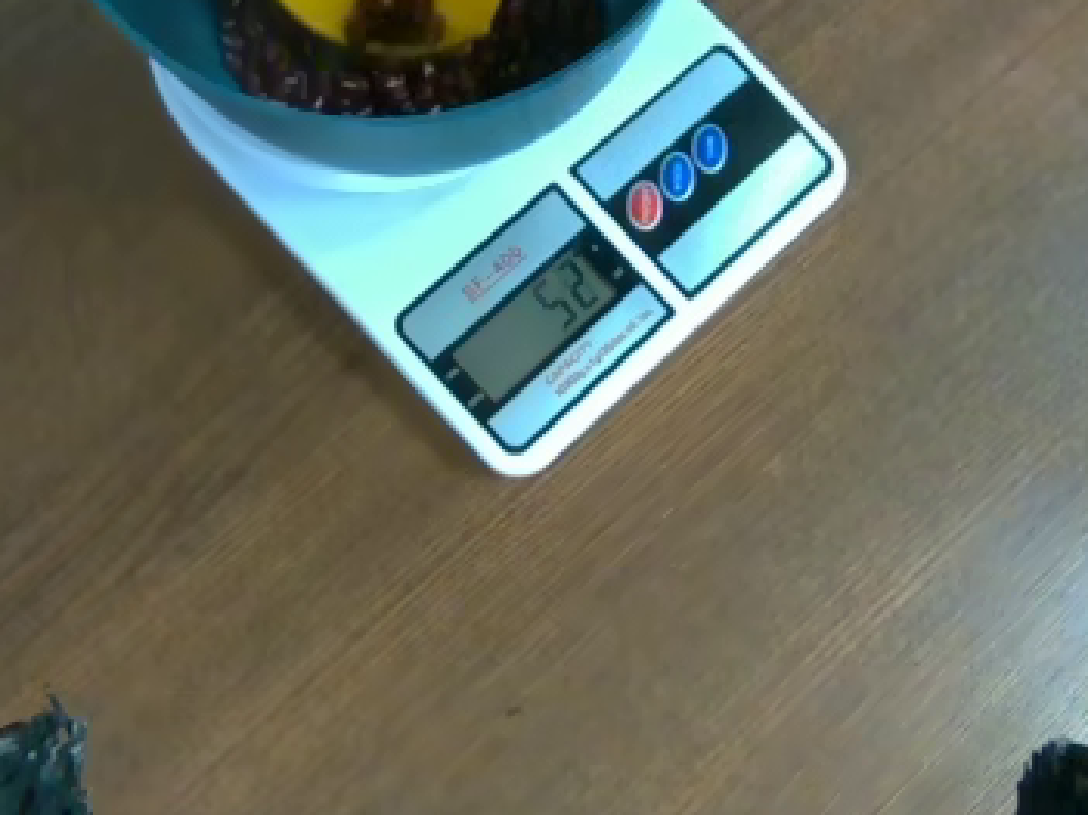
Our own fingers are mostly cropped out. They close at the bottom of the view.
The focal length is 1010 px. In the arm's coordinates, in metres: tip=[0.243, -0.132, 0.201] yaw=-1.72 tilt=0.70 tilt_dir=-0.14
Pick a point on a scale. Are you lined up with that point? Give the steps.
Scale: pixel (596, 292)
Spot straight below the gripper: (566, 716)
Offset right in the image: about 0.008 m
Offset up in the image: about 0.128 m
Image right, in the arm's axes = (cos(yaw), sin(yaw)) = (cos(-1.72), sin(-1.72)) = (-0.149, -0.989)
Image up, in the arm's axes = (-sin(yaw), cos(yaw)) = (0.989, -0.149)
Move = offset right * image right + offset up * image up = 0.008 * (-0.149, -0.989) + 0.128 * (0.989, -0.149) = (0.125, -0.027) m
New position = tip + move = (0.243, -0.132) + (0.125, -0.027) = (0.368, -0.159) m
Length of the move = sqrt(0.125^2 + (-0.027)^2) = 0.128 m
Lined up (within 0.02 m)? 0.128 >= 0.02, so no
